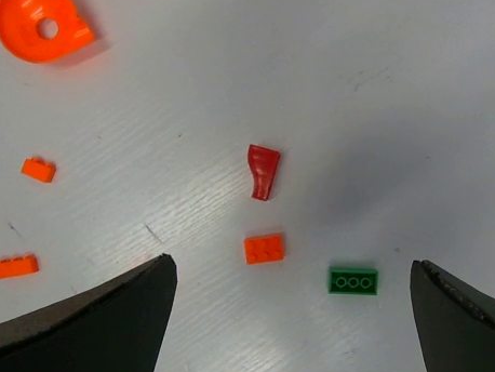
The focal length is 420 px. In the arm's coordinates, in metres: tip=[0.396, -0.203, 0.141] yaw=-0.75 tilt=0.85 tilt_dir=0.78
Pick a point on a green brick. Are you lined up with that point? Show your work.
Green brick: at (345, 280)
Going straight down, the gripper lands at: (292, 236)
Gap right in the image ≈ 0.034 m
Gap up in the image ≈ -0.028 m
Image right, in the arm's axes = (cos(yaw), sin(yaw)) = (cos(-0.75), sin(-0.75)) = (0.732, -0.682)
Image up, in the arm's axes = (-sin(yaw), cos(yaw)) = (0.682, 0.732)
Move = gap right · image right + gap up · image up = 0.034 · (0.732, -0.682) + (-0.028) · (0.682, 0.732) = (0.006, -0.044) m
Target = tip + move = (0.396, -0.203) + (0.006, -0.044) = (0.402, -0.247) m
Distance to move = √(0.006² + (-0.044)²) = 0.044 m
Lined up (within 0.02 m)? 0.044 ≥ 0.02, so no
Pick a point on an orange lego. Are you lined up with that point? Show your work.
Orange lego: at (263, 250)
Going straight down, the gripper lands at: (292, 236)
Gap right in the image ≈ -0.019 m
Gap up in the image ≈ -0.009 m
Image right, in the arm's axes = (cos(yaw), sin(yaw)) = (cos(-0.75), sin(-0.75)) = (0.732, -0.682)
Image up, in the arm's axes = (-sin(yaw), cos(yaw)) = (0.682, 0.732)
Move = gap right · image right + gap up · image up = -0.019 · (0.732, -0.682) + (-0.009) · (0.682, 0.732) = (-0.020, 0.006) m
Target = tip + move = (0.396, -0.203) + (-0.020, 0.006) = (0.376, -0.197) m
Distance to move = √((-0.020)² + 0.006²) = 0.021 m
Lined up (within 0.02 m)? 0.021 ≥ 0.02, so no
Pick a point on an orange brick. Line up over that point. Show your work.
Orange brick: at (37, 169)
Going straight down, the gripper lands at: (292, 236)
Gap right in the image ≈ -0.160 m
Gap up in the image ≈ 0.041 m
Image right, in the arm's axes = (cos(yaw), sin(yaw)) = (cos(-0.75), sin(-0.75)) = (0.732, -0.682)
Image up, in the arm's axes = (-sin(yaw), cos(yaw)) = (0.682, 0.732)
Move = gap right · image right + gap up · image up = -0.160 · (0.732, -0.682) + 0.041 · (0.682, 0.732) = (-0.089, 0.139) m
Target = tip + move = (0.396, -0.203) + (-0.089, 0.139) = (0.307, -0.064) m
Distance to move = √((-0.089)² + 0.139²) = 0.165 m
Lined up already (within 0.02 m)? 0.165 ≥ 0.02, so no
